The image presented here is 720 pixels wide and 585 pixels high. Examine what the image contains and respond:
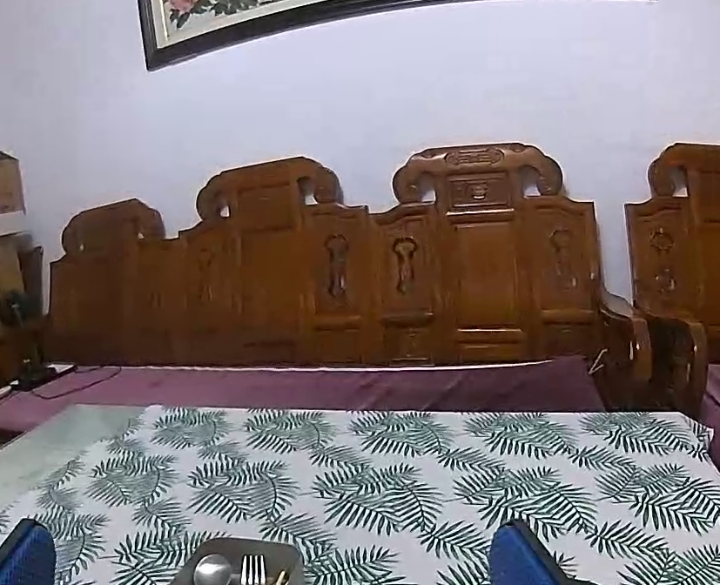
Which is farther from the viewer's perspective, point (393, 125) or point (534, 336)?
point (393, 125)

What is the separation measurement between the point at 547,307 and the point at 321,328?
2.316 ft

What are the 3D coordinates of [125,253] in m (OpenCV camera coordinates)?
(-0.897, -0.171, 1.943)

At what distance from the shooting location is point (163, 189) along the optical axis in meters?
1.921

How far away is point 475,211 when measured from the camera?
5.251ft

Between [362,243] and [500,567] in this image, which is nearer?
[500,567]

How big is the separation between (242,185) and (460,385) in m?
0.989

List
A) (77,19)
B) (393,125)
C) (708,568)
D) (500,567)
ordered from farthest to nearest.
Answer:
(77,19)
(393,125)
(708,568)
(500,567)

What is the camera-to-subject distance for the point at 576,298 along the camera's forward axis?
1499mm

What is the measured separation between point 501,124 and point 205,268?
3.655ft

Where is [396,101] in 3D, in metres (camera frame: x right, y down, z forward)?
(0.131, -0.613, 1.646)

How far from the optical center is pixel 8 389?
65.19 inches

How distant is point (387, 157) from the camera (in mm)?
1686

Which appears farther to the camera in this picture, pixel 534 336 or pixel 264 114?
pixel 264 114

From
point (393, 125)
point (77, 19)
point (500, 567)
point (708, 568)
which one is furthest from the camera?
point (77, 19)

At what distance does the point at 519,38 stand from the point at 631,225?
2.150 ft

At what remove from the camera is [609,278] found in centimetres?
154.8

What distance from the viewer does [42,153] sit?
2.055m

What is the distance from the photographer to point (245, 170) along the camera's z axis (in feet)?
5.893

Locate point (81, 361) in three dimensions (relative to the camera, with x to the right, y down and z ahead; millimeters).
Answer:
(-1139, 262, 1980)

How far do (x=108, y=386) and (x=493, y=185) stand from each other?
1.420 meters

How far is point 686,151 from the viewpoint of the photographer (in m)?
1.391

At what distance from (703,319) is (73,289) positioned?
2.317 metres
